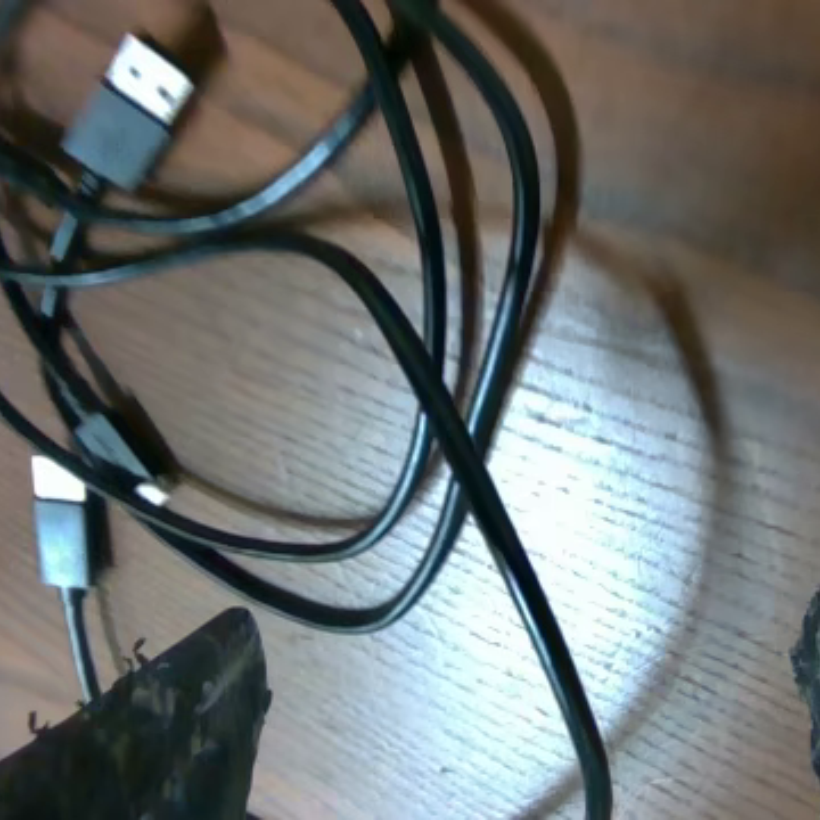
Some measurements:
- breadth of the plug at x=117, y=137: 16 mm
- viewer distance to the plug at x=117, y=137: 148 mm
